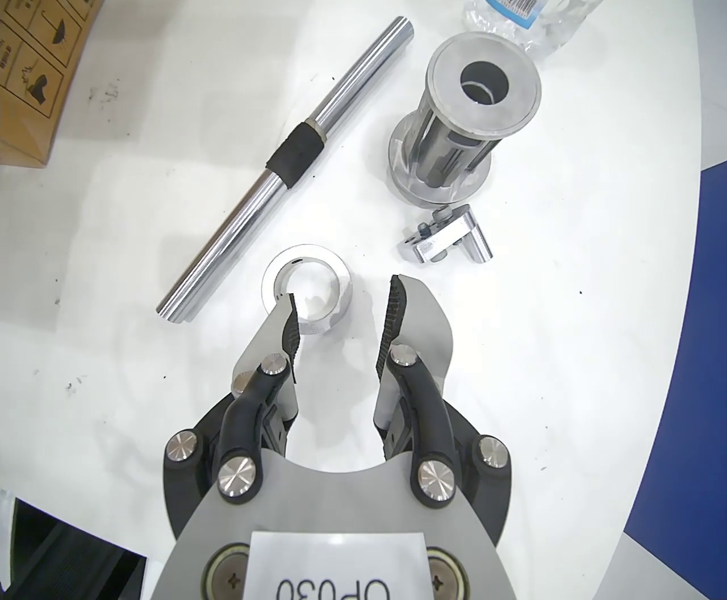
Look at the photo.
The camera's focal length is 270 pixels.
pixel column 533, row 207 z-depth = 6.4 in.
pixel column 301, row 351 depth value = 6.3 in.
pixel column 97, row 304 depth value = 6.2 in.
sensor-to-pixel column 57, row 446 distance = 6.0 in.
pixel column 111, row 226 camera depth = 6.3 in.
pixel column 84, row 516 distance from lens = 6.0 in.
